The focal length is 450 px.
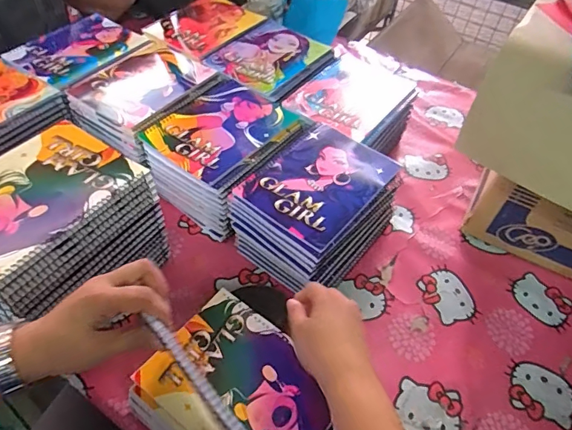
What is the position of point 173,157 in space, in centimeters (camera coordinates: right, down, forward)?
(-15.8, -8.0, 63.0)

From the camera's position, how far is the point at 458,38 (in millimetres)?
1684

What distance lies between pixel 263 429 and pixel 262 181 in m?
0.302

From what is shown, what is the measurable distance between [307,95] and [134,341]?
0.501m

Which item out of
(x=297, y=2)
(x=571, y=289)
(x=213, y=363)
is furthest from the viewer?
(x=297, y=2)

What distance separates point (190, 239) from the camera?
0.679 meters

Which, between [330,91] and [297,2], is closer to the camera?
[330,91]

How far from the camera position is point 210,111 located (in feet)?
2.278

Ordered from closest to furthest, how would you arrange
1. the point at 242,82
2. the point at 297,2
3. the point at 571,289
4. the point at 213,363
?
the point at 213,363 → the point at 571,289 → the point at 242,82 → the point at 297,2

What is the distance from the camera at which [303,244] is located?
1.796 feet

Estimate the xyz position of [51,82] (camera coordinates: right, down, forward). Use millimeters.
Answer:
(-382, -216, 730)

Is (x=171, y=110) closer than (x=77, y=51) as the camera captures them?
Yes

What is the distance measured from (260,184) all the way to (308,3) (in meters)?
0.660

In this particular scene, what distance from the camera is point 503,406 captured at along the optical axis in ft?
1.787

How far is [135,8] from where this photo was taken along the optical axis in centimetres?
109.5

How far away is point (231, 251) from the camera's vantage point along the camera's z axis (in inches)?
26.34

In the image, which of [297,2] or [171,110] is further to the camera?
[297,2]

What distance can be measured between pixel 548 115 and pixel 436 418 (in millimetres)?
371

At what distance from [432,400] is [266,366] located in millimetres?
210

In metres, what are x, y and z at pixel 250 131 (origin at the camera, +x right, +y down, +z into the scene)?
(-0.054, -0.125, 0.672)

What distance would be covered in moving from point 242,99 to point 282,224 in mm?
261

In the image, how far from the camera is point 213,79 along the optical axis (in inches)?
29.53

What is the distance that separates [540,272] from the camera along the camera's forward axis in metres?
0.673
